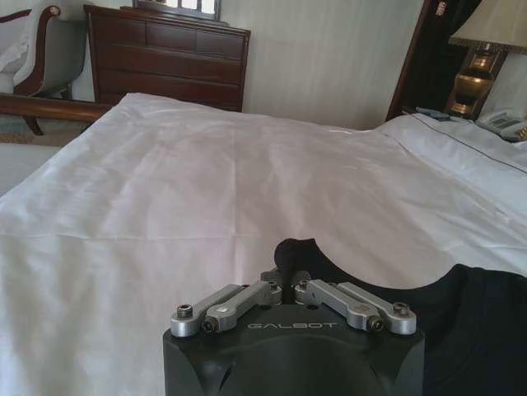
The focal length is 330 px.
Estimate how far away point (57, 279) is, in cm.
39.0
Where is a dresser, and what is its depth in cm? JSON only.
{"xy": [152, 53], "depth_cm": 238.7}
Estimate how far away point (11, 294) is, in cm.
35.8
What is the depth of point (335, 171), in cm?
82.4
